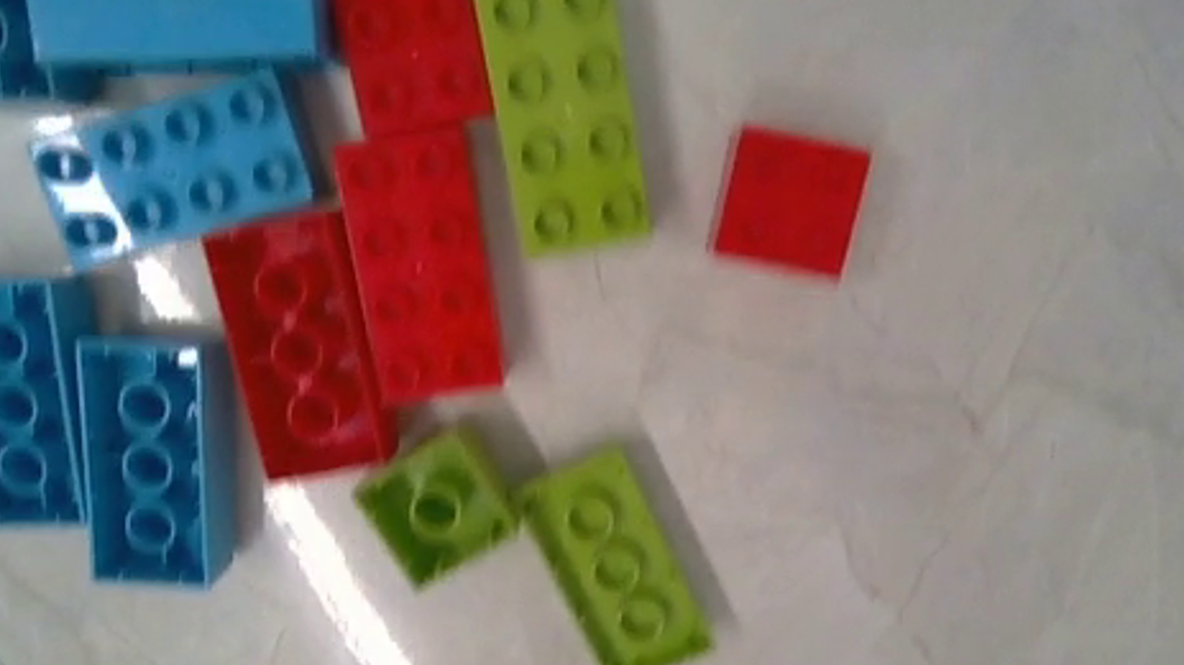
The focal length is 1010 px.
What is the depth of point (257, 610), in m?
0.287
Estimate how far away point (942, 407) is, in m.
0.269
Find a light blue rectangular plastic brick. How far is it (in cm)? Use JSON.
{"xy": [157, 395], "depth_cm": 25.4}
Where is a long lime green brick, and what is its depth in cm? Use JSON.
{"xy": [548, 24], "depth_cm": 22.9}
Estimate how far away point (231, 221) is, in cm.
24.1
